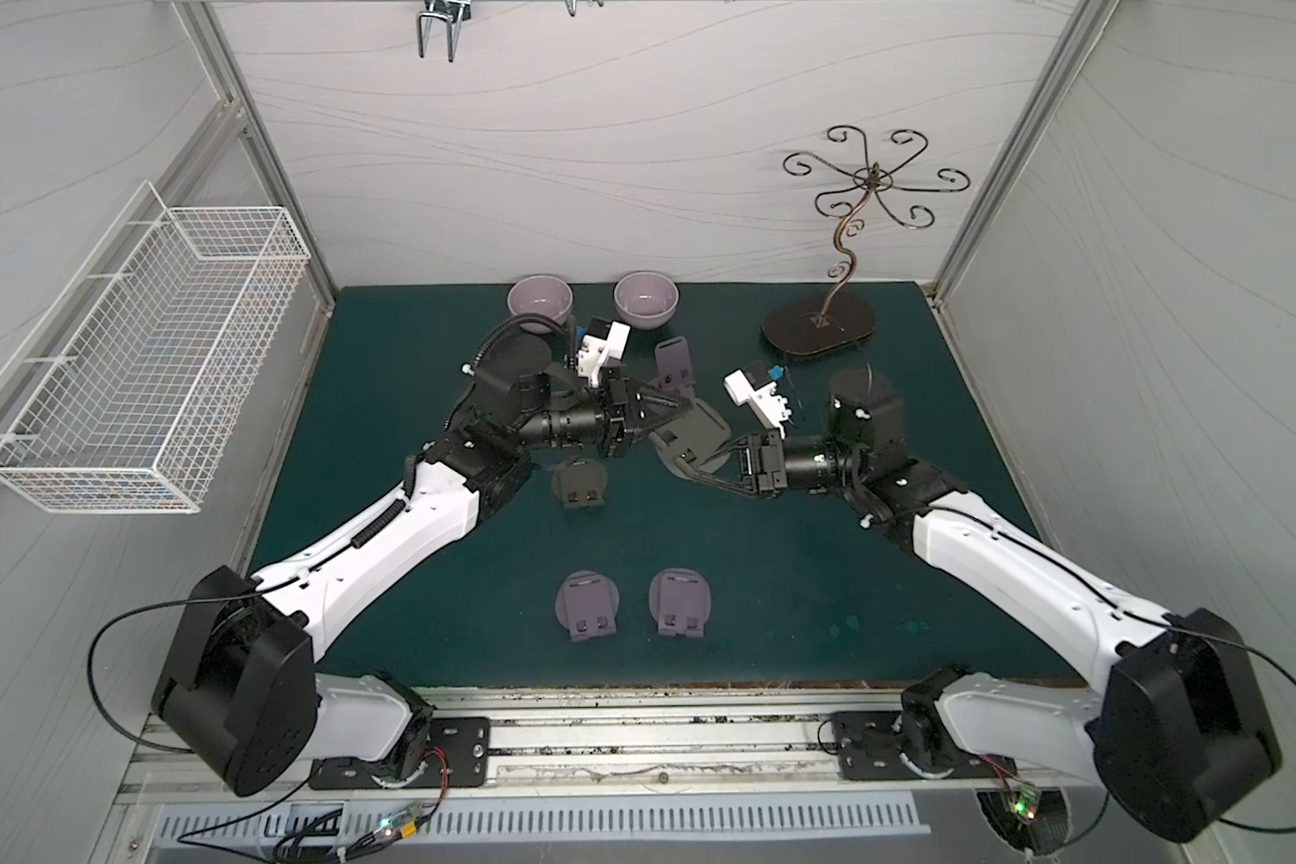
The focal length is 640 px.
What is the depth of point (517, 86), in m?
0.962
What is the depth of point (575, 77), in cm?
94.9
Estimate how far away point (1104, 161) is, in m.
0.878
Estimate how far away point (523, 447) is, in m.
0.615
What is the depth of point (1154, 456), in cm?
79.1
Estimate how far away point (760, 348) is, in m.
1.180
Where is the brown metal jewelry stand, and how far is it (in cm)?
(818, 326), 116.8 cm
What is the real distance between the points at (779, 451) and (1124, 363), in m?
0.533
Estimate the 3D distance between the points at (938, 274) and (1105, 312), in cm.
40.2
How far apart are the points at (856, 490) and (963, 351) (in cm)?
73.3
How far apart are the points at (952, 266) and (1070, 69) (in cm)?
37.9
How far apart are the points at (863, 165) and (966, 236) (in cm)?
32.0
